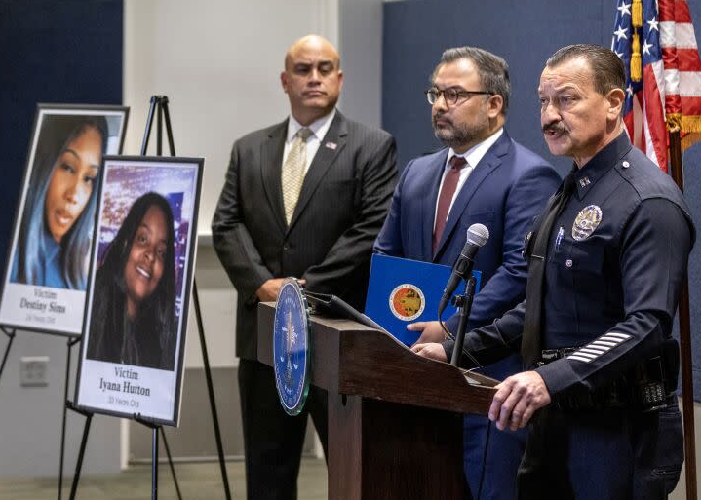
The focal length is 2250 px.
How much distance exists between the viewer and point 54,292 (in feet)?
29.9

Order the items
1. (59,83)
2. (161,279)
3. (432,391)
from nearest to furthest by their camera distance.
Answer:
1. (432,391)
2. (161,279)
3. (59,83)

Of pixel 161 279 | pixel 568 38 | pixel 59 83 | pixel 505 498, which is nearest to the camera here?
pixel 505 498

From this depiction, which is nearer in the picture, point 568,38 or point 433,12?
point 568,38

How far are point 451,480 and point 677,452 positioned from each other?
18.4 inches

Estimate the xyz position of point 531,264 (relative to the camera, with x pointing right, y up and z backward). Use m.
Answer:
(0.40, -0.03, -4.94)

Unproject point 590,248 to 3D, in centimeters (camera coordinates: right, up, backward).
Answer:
(49, 0, -459)

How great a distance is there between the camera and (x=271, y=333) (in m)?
5.35

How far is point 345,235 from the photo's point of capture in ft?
26.4

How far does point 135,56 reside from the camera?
1112cm

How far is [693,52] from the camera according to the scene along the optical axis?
6327mm

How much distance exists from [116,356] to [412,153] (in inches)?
146

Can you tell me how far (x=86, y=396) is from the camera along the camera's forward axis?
292 inches

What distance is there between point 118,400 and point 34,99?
140 inches

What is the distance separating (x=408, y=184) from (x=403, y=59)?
4270 millimetres

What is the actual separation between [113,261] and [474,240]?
9.91 ft

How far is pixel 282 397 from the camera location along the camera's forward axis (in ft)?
15.9

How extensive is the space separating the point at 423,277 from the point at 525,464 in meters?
1.11

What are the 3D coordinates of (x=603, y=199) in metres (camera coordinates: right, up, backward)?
(0.52, 0.10, -4.64)

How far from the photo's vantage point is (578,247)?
4.64m

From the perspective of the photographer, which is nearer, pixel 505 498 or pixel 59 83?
pixel 505 498

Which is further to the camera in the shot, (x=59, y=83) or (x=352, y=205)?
(x=59, y=83)

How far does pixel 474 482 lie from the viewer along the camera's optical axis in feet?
20.4
